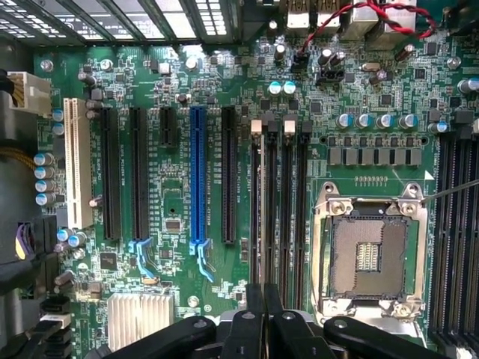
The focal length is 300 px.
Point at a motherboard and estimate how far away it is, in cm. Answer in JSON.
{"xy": [203, 171], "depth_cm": 19.7}
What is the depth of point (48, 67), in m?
0.200
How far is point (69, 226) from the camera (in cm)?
19.5
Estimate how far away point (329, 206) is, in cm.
19.7
